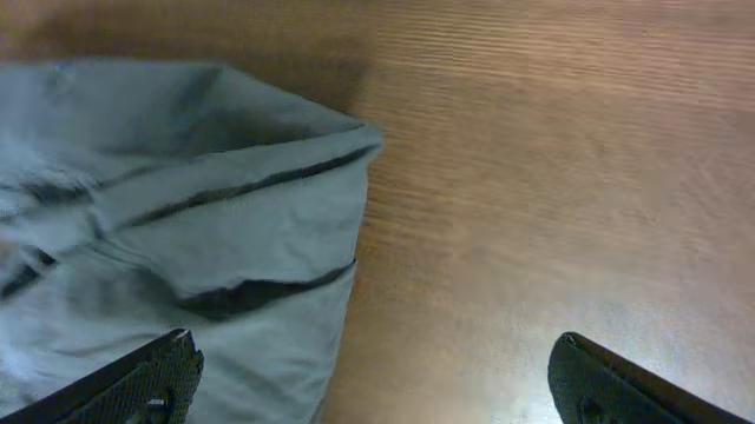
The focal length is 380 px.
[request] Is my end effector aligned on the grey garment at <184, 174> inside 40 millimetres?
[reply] No.
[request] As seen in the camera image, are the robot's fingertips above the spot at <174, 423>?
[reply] Yes.
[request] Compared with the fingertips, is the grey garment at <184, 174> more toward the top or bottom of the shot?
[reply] Top.
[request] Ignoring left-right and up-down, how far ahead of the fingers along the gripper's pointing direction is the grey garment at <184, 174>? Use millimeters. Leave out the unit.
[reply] 120
